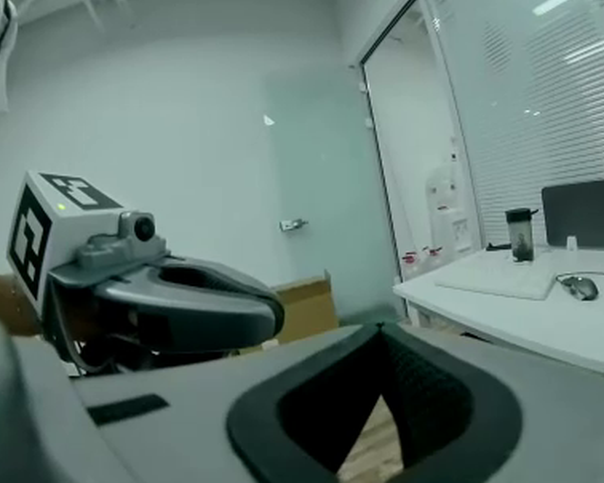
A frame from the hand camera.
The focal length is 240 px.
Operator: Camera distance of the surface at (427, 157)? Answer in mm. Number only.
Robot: 2177
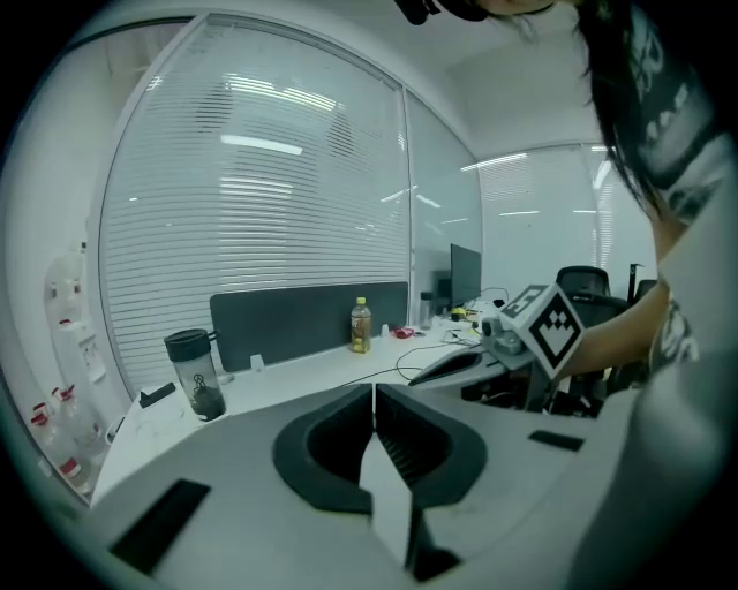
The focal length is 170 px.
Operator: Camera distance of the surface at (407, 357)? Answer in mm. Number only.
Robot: 601
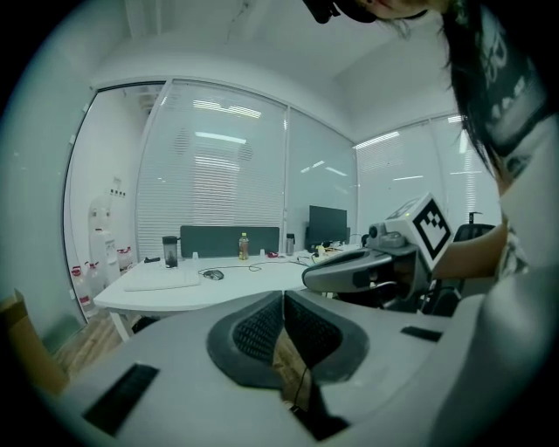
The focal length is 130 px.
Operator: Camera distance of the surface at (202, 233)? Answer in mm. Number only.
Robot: 900
